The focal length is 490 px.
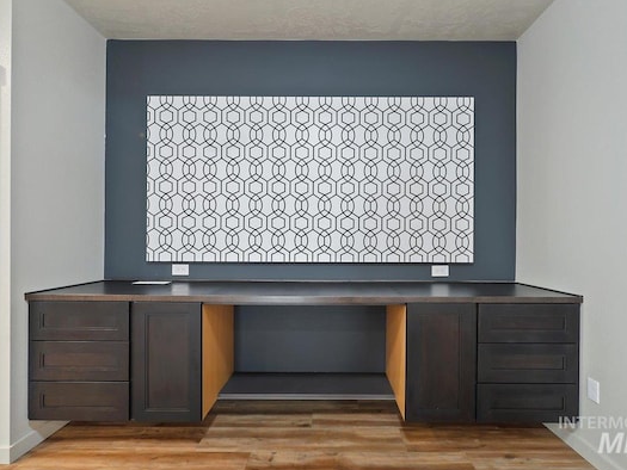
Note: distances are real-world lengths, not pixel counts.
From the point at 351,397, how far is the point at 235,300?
1.26m

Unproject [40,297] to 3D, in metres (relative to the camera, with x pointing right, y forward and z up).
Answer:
(-1.47, 2.67, -0.34)

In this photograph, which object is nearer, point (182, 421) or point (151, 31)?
point (182, 421)

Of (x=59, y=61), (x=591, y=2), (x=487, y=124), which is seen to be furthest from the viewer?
(x=487, y=124)

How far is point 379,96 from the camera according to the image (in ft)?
11.7

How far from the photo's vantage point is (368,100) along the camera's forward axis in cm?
354

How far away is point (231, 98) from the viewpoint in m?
3.56

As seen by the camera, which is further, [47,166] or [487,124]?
[487,124]

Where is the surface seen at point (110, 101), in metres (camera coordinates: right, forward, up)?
(-1.48, 3.61, 0.97)

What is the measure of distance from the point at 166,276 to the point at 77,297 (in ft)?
3.07

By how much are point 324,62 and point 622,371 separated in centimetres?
268

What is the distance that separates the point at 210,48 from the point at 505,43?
7.06ft

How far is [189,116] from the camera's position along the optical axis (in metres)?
3.56

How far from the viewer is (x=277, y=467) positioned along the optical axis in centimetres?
253

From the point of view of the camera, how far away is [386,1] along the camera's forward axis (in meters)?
2.92

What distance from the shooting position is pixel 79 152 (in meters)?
3.26

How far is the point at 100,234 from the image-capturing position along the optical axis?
3.56m

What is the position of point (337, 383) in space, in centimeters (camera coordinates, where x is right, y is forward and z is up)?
(17, 348, -106)

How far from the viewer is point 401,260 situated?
3.53m

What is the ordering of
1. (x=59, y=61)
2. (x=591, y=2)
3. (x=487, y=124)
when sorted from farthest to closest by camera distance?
(x=487, y=124) > (x=59, y=61) > (x=591, y=2)

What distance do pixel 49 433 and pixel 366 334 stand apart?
2.10m

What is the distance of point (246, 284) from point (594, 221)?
214 cm

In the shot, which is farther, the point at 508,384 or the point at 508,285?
the point at 508,285
